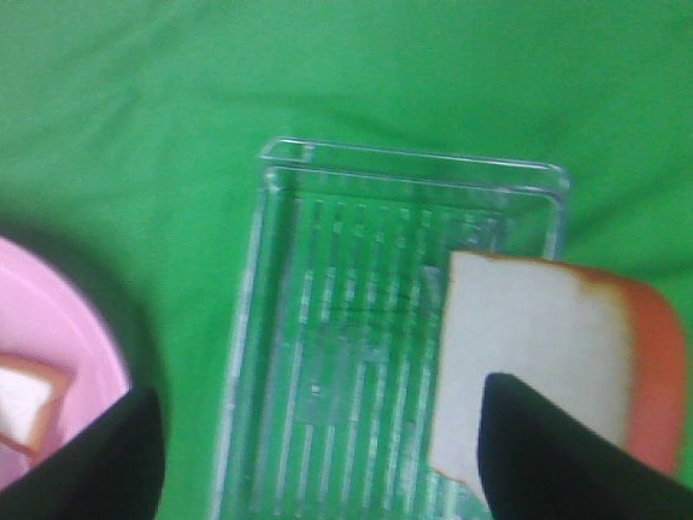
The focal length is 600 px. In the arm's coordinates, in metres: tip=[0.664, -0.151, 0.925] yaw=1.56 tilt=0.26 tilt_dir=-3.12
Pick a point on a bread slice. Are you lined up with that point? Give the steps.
Bread slice: at (592, 337)
Where the gripper would land: (307, 291)
Offset right in the picture ≈ 0.089 m
Offset up in the picture ≈ 0.003 m
Picture right, in the arm's axes = (cos(yaw), sin(yaw)) = (cos(1.56), sin(1.56)) = (0.011, 1.000)
Picture up, in the arm's axes = (-sin(yaw), cos(yaw)) = (-1.000, 0.011)
Move = offset right × picture right + offset up × picture up = 0.089 × (0.011, 1.000) + 0.003 × (-1.000, 0.011) = (-0.002, 0.089) m
Goal = tip + move = (0.664, -0.151) + (-0.002, 0.089) = (0.662, -0.062) m
Distance to move = √((-0.002)² + 0.089²) = 0.089 m
Lined up (within 0.02 m)? 0.089 ≥ 0.02, so no
